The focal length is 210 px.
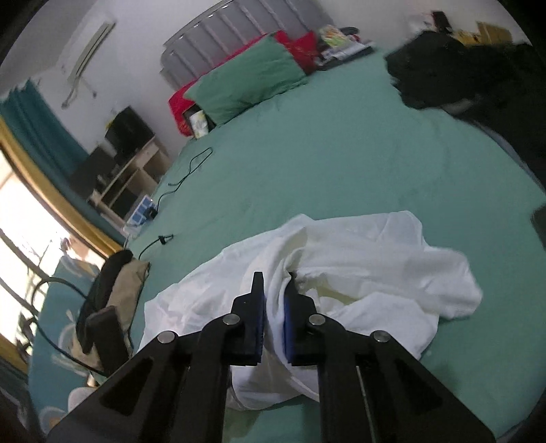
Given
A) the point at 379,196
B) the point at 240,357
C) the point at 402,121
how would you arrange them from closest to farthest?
the point at 240,357, the point at 379,196, the point at 402,121

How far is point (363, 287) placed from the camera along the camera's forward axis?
12.6 cm

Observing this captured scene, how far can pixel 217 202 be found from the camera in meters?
0.489

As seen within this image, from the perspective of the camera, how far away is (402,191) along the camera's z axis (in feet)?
0.758

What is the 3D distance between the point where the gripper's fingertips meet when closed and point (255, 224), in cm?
23.1

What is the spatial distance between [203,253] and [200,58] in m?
1.743

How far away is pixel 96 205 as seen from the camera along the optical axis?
123.6 centimetres

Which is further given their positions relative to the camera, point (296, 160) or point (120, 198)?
point (120, 198)

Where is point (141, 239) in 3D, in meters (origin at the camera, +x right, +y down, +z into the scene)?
(-0.480, 0.049, 0.676)

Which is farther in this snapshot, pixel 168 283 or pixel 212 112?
pixel 212 112

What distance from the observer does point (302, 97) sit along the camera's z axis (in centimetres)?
69.8

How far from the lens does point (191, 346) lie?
0.216ft

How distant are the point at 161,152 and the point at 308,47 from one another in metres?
1.581

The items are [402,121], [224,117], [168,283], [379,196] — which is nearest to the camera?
[379,196]

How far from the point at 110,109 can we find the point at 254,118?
166.0 cm

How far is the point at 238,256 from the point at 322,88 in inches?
28.32

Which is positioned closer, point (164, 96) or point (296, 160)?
point (296, 160)

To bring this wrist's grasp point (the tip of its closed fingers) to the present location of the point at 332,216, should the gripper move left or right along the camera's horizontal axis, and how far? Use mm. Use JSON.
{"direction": "right", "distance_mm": 81}

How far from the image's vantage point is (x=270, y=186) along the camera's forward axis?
406 mm

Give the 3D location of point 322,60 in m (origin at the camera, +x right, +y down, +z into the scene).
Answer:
(0.304, -0.974, 0.925)

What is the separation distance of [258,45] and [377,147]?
97.5 cm

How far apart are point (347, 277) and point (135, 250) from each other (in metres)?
0.743

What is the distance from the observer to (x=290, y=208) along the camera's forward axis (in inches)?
13.10

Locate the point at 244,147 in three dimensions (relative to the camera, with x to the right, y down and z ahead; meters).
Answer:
(-0.082, -0.251, 0.639)

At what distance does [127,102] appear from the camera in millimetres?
1465

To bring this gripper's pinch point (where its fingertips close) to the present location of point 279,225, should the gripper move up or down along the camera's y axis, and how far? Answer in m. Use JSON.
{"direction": "up", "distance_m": 0.038}

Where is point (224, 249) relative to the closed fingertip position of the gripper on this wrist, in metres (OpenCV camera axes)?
(-0.076, 0.002, 0.210)
